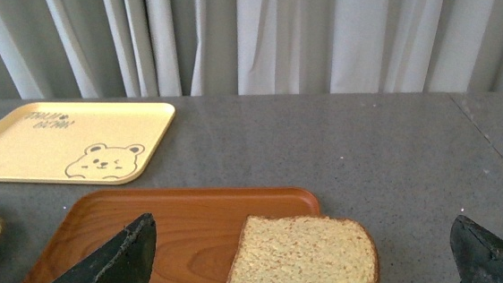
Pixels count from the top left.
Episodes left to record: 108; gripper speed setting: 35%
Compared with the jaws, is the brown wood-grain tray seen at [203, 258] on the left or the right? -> Left.
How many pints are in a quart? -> Two pints
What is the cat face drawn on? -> The face drawn on the cream board is a bear's, not a cat's.
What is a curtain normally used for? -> Blocking light or giving privacy
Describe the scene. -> A slice of bread sits on a reddish-brown tray on a dark grey surface. Behind it to the left is a cream board with a brown edge and a bear face drawn on it, and a pale curtain hangs at the back. Dark gripper fingers show at the lower left and right edges.
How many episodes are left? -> There are 108 episodes left to record.
